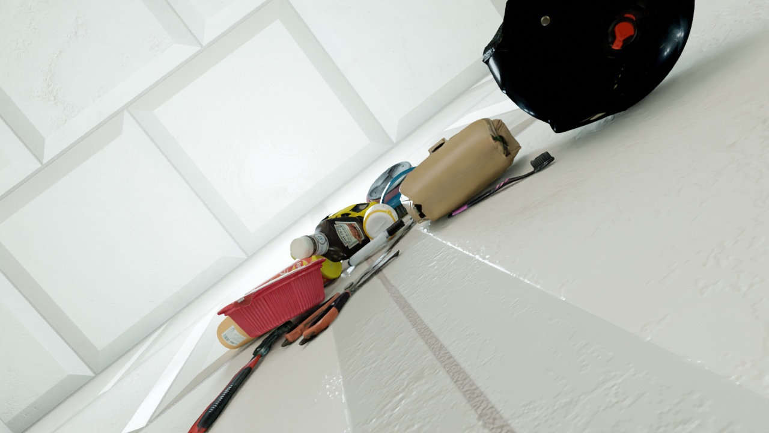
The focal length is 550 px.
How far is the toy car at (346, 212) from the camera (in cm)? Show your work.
Edges: (322, 220), (377, 203)
Actual size across the line of sight ≈ 12.2 cm
Size in pixels = √((377 - 322)² + (220 - 203)²) = 58 px
Distance from the camera = focal length × actual size / size in pixels = 550 × 12.2 / 58 = 115.7 cm
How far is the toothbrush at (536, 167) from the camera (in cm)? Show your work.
Edges: (448, 217), (548, 152)
Actual size across the line of sight ≈ 17.0 cm
Size in pixels = √((548 - 448)² + (217 - 152)²) = 119 px
Distance from the camera = focal length × actual size / size in pixels = 550 × 17.0 / 119 = 78.6 cm
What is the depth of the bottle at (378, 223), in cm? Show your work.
Edges: (364, 232), (392, 207)
Actual size across the line of sight ≈ 6.8 cm
Size in pixels = √((392 - 364)² + (232 - 207)²) = 38 px
Distance from the camera = focal length × actual size / size in pixels = 550 × 6.8 / 38 = 98.4 cm
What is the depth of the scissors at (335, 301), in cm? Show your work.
Edges: (282, 346), (400, 251)
Actual size across the line of sight ≈ 22.5 cm
Size in pixels = √((400 - 282)² + (346 - 251)²) = 151 px
Distance from the camera = focal length × actual size / size in pixels = 550 × 22.5 / 151 = 82.0 cm
